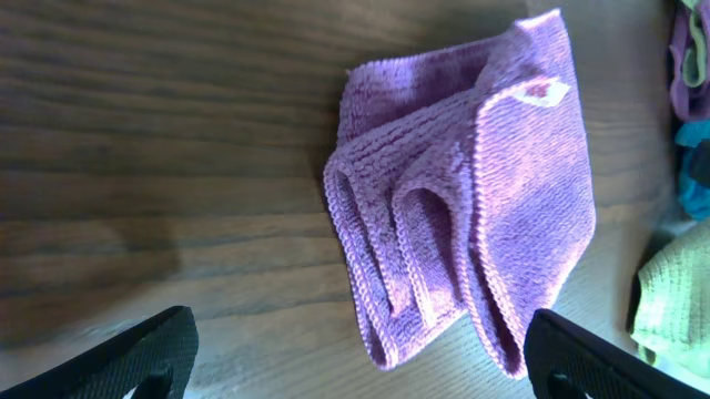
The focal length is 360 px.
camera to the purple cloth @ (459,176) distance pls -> approximately 12.1 cm
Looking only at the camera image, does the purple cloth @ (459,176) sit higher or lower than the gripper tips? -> higher
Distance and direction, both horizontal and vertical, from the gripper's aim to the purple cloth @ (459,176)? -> 3.5 cm to the right, then 2.6 cm up
